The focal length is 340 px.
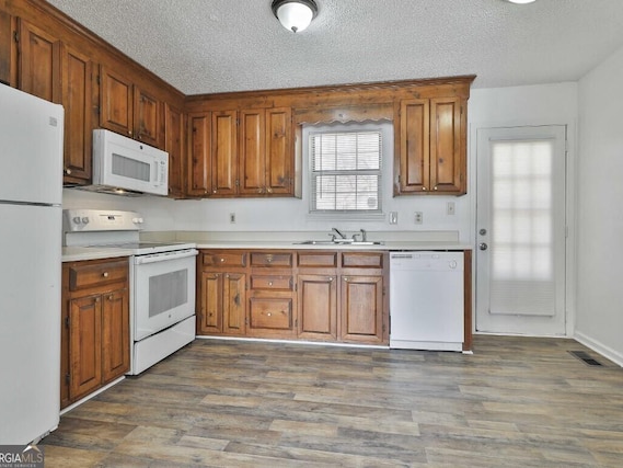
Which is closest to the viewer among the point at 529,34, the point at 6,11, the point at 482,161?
the point at 6,11

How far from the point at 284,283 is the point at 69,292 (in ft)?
5.27

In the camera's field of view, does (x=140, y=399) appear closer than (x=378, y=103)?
Yes

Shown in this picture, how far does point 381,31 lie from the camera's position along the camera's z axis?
234cm

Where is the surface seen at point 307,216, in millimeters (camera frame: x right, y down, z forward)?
(-40, -188, 3659)

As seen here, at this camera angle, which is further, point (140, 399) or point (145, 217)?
point (145, 217)

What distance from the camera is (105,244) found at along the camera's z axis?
2908 millimetres

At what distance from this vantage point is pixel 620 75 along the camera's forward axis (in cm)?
256

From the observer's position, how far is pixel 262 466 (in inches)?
59.8

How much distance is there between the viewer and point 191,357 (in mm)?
2821

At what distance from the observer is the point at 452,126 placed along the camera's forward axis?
306 cm

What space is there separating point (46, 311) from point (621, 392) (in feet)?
10.9

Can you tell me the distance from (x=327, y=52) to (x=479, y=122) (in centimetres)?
173

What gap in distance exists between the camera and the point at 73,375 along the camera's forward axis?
78.5 inches

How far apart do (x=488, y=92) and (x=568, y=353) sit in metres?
2.51

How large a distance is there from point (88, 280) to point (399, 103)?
2838mm

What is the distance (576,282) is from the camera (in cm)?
316

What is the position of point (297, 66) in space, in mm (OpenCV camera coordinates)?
(-115, -1417, 2888)

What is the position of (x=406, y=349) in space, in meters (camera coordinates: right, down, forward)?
(0.83, 0.99, 2.91)

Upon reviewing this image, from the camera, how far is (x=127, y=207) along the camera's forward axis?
3.24m

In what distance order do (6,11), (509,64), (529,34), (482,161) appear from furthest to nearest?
(482,161) > (509,64) > (529,34) > (6,11)

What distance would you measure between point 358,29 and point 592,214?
100 inches

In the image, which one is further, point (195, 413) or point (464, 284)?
point (464, 284)
